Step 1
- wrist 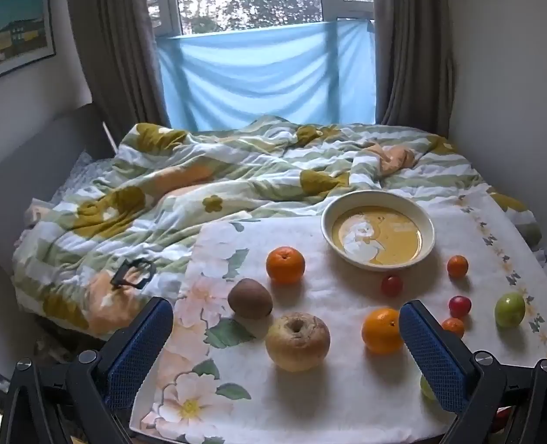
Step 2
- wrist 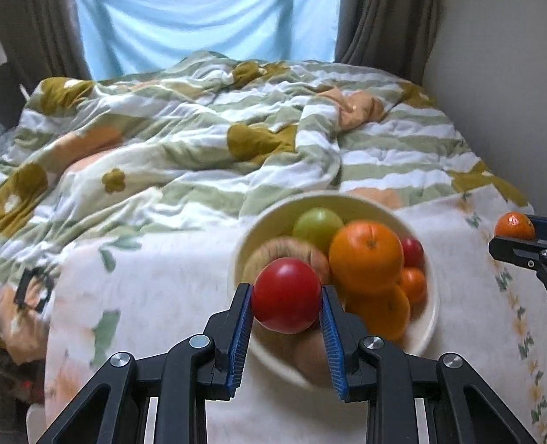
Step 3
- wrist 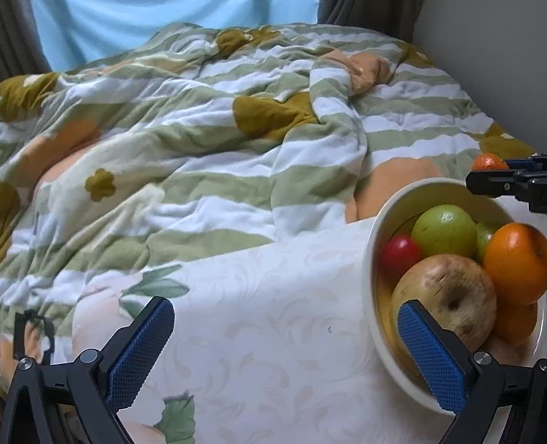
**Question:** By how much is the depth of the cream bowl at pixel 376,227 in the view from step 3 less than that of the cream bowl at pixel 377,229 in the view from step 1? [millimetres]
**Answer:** 273 millimeters.

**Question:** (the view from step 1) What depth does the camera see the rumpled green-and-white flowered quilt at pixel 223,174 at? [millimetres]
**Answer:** 1017 millimeters.

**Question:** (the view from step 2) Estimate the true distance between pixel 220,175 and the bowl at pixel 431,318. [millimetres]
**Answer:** 531 millimeters.

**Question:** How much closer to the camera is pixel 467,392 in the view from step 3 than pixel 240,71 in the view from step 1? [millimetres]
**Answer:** 1357 millimeters.

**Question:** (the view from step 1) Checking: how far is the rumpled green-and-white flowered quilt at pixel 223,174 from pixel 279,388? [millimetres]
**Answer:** 859 millimeters.

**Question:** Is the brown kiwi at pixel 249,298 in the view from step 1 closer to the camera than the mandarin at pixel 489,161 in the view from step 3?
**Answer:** No.

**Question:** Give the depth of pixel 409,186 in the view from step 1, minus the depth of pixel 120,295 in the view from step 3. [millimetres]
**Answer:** 694 millimeters.

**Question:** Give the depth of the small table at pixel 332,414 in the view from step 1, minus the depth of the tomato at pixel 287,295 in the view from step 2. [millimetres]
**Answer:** 132 millimeters.

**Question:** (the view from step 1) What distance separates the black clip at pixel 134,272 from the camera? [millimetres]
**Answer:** 706 millimeters.

